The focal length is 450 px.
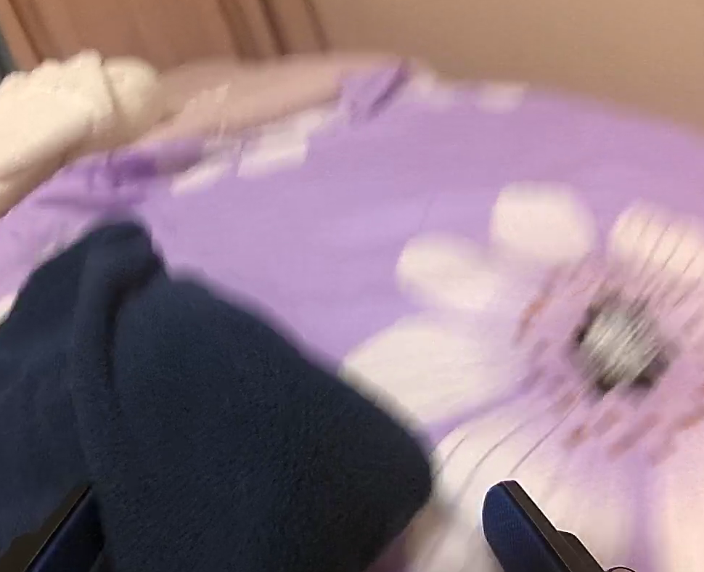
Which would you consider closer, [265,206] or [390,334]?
[390,334]

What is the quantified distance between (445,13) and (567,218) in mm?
949

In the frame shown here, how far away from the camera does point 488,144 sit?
0.362 m

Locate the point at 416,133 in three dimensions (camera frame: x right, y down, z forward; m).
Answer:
(0.065, -0.151, 0.421)

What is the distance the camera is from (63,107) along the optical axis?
48.9cm

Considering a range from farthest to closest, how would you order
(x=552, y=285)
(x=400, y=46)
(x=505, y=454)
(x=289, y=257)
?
(x=400, y=46) → (x=289, y=257) → (x=552, y=285) → (x=505, y=454)

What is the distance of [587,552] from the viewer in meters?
0.071

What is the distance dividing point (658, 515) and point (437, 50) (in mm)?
1176

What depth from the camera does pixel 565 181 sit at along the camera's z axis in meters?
0.282

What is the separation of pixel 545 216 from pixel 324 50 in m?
1.440

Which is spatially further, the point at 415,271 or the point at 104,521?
the point at 415,271

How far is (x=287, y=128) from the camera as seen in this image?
53.9 centimetres

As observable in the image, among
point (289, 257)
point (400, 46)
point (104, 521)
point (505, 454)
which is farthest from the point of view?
point (400, 46)

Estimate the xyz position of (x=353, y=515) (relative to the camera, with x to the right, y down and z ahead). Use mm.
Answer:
(1, 49, 87)

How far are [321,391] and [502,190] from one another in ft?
0.780

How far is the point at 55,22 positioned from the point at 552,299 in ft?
4.657

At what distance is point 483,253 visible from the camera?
0.784 feet

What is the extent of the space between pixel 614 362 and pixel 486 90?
429mm

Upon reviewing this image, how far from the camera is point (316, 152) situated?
0.449m

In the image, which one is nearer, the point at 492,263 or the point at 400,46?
the point at 492,263

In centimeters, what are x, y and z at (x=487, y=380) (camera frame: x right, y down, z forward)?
(5.5, 3.6, 17.1)

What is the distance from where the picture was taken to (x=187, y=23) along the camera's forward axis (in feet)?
3.773

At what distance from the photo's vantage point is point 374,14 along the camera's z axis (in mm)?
1150
